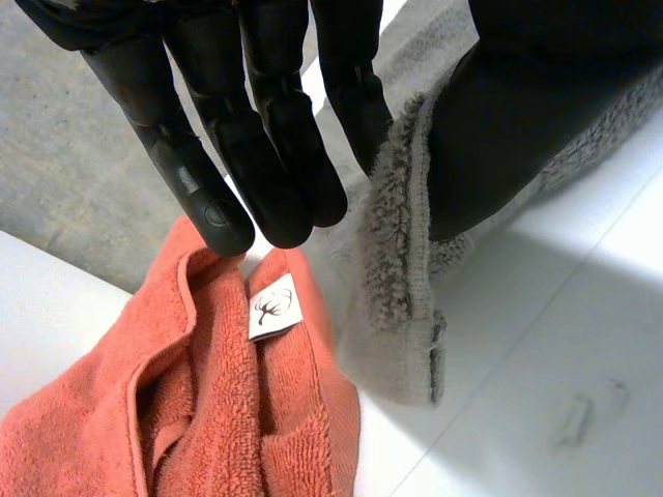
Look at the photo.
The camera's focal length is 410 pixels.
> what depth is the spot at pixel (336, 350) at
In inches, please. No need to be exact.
about 8 inches
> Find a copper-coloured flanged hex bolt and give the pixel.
no copper-coloured flanged hex bolt in this image
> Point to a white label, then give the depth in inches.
(275, 307), 10 inches
